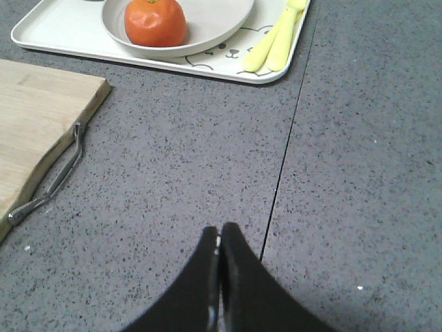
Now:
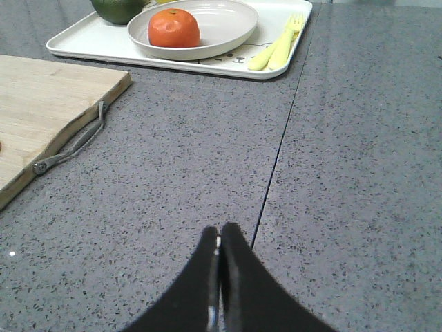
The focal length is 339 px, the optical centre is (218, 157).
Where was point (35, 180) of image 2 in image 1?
[12, 232]
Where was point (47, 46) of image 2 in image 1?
[12, 37]
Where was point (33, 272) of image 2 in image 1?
out of view
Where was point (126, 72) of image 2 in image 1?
[102, 79]
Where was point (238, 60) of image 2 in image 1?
[232, 54]
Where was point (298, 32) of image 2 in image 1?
[303, 9]
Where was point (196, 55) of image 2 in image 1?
[182, 53]
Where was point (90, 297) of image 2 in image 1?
out of view
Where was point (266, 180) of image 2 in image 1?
[261, 232]
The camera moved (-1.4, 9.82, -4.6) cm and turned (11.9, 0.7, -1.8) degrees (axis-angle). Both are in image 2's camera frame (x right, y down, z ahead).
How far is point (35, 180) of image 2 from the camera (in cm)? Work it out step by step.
Same point in image 1: (12, 232)
Lens distortion: small
Corrected for the turn = (12, 232) rotated by (-11.9, -0.7, 1.8) degrees = (-12, 304)
Disparity in y = 304 - 180 = 124 px
Pixels from centre = 304 - 157 = 147 px
Depth = (focal length * move down - pixels from centre * move ahead) / disparity = (339 * 9.82 - 147 * (-4.6)) / 124 = (3328.98 - (-676.2)) / 124 = 4005.18 / 124 = 32.3 cm
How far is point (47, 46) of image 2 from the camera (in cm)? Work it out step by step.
Same point in image 1: (12, 37)
Lens distortion: small
Corrected for the turn = (12, 37) rotated by (-11.9, -0.7, 1.8) degrees = (20, 105)
Disparity in y = 105 - 46 = 59 px
Pixels from centre = 105 - 157 = -52 px
Depth = (focal length * move down - pixels from centre * move ahead) / disparity = (339 * 9.82 - (-52) * (-4.6)) / 59 = (3328.98 - 239.2) / 59 = 3089.78 / 59 = 52.4 cm
